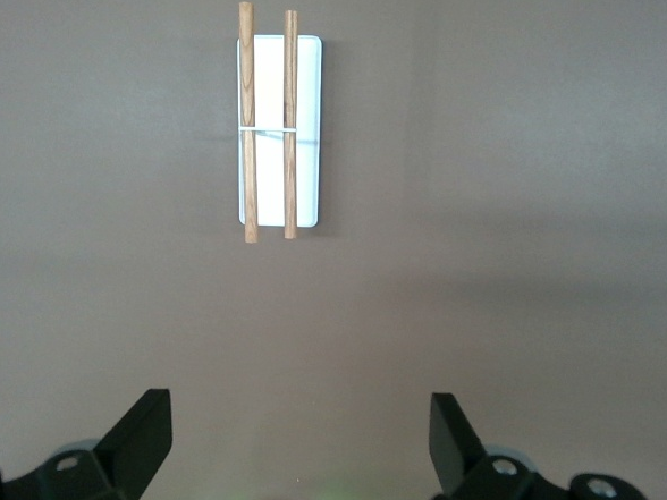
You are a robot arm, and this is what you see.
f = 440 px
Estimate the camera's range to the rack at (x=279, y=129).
~19.0in.
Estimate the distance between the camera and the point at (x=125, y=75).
~22.3in.
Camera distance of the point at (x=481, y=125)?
~22.4in.
